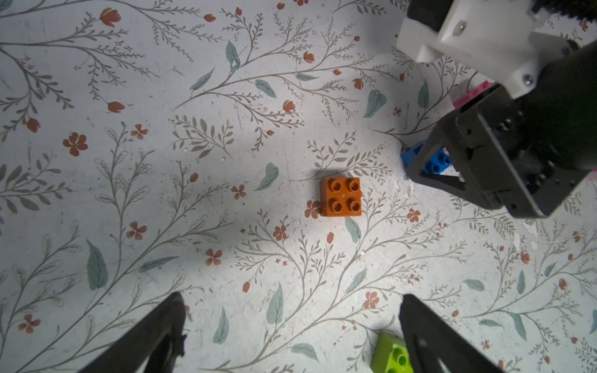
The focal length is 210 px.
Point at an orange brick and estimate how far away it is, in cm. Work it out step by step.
Pixel: (340, 197)
Endpoints: (341, 177), (341, 216)
Size in pixels = 216 - 177 = 39 px
Physical size ≈ 3.1 cm
Distance from the camera = focal length · physical size / size in pixels = 210 · 3.1 / 39 = 16.7 cm
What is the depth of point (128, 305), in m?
0.159
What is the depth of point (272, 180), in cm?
18.9
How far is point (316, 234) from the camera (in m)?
0.191
